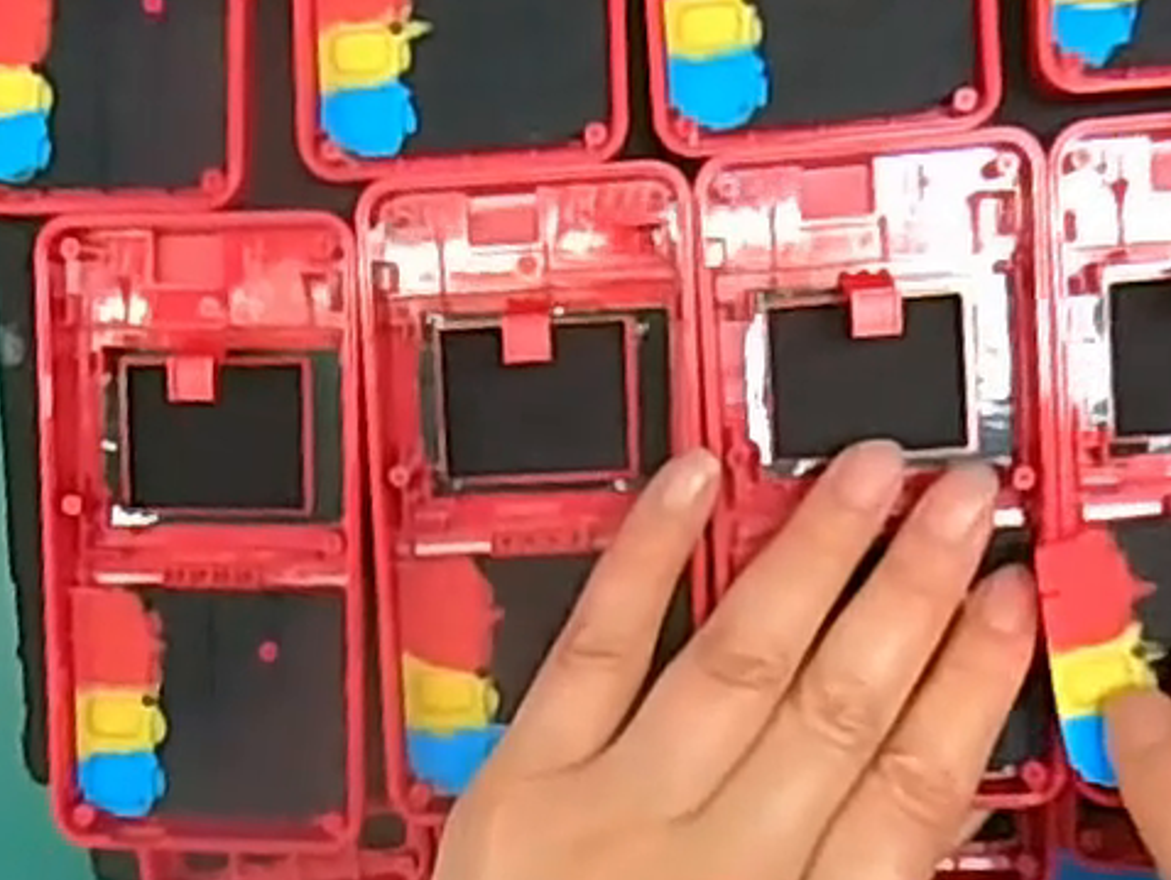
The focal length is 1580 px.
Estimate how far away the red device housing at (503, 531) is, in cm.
29.6
